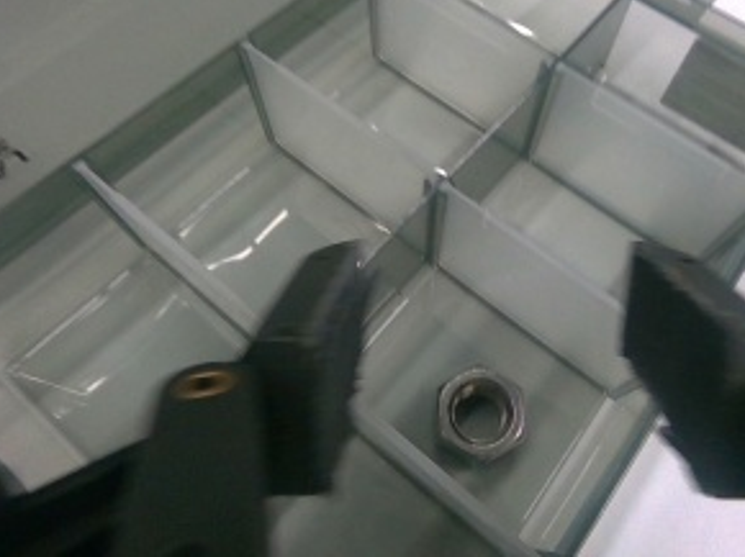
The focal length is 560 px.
Side to side, the width of the small steel hex nut is about 2 centimeters.
